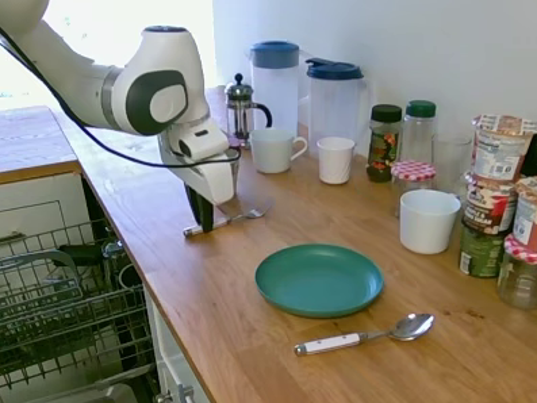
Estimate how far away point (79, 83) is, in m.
0.733
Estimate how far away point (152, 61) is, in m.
0.717
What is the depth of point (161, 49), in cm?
72.6
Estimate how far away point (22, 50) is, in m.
0.655
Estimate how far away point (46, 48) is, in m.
0.683
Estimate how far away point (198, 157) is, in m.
0.791
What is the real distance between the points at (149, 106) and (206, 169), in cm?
13.2
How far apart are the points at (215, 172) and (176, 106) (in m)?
0.115
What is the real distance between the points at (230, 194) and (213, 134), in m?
0.095
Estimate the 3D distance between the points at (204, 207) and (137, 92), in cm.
25.5
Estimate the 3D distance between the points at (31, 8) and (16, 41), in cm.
9.9
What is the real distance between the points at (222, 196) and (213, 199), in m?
0.016
